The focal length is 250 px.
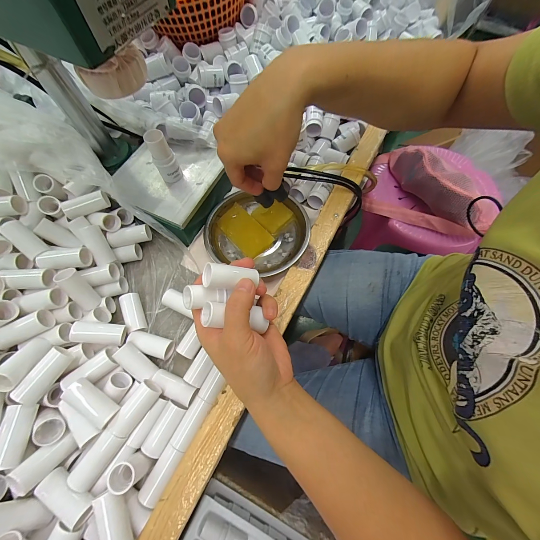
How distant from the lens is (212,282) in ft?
0.68

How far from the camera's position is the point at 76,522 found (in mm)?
197

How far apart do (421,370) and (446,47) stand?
13.23 inches

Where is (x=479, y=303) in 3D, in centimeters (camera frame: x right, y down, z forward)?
(18.6, 3.0, 22.2)

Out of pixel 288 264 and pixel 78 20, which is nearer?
pixel 78 20

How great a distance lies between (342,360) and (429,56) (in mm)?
460

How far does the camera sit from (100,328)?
259mm

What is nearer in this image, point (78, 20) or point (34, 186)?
point (78, 20)

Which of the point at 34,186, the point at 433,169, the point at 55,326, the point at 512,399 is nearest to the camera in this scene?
the point at 512,399

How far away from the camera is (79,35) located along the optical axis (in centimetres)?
14.4

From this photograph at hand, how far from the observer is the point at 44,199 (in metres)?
0.28

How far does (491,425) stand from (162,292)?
13.05 inches

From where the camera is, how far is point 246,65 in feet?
1.13

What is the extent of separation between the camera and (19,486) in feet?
0.64

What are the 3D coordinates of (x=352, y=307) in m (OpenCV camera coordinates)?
(0.139, 0.064, 0.425)

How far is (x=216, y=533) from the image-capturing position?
303mm

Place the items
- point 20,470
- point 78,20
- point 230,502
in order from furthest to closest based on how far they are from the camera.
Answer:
point 230,502
point 20,470
point 78,20

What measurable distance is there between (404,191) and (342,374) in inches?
19.15

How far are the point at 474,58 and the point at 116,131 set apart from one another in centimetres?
43.5

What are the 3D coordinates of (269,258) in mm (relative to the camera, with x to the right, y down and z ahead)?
(-1, -14, 318)

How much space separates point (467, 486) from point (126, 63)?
508 millimetres

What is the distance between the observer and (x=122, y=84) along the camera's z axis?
203 mm

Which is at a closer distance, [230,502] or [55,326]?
[55,326]
